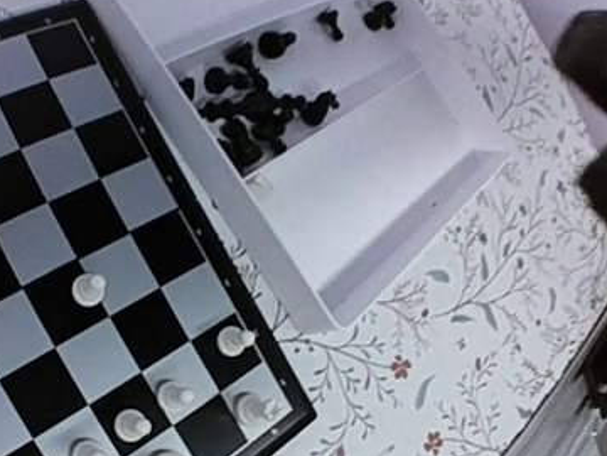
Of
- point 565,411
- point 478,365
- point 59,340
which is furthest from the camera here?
point 565,411

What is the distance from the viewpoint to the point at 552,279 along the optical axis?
529mm

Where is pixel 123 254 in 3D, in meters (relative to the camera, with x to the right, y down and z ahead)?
(-0.090, 0.013, 0.278)

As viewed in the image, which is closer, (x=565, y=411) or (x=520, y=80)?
(x=565, y=411)

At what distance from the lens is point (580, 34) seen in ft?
0.372

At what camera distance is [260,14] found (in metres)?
0.399

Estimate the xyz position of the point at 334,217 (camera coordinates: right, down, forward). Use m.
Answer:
(0.021, -0.007, 0.383)

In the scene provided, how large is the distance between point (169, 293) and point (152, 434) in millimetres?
73

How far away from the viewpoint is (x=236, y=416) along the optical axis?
28.9 cm

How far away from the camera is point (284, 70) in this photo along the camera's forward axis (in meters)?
0.396

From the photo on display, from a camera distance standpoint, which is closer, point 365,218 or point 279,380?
point 279,380

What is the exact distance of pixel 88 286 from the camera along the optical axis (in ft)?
0.847

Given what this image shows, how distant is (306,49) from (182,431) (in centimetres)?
28.3

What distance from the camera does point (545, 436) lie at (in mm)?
464

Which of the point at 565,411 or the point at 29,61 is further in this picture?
the point at 565,411

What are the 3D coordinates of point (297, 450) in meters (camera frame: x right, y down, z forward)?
(-0.002, 0.131, 0.323)

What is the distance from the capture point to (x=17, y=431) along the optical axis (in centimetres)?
22.4

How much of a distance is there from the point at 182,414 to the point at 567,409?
1.285ft

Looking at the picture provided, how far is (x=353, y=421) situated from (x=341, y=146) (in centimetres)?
18.8

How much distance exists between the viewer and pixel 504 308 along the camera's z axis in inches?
18.56

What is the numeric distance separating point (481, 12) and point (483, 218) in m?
0.263

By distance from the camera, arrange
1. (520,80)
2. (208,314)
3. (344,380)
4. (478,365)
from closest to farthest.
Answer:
(208,314)
(344,380)
(478,365)
(520,80)

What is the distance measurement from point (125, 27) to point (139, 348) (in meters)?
0.178
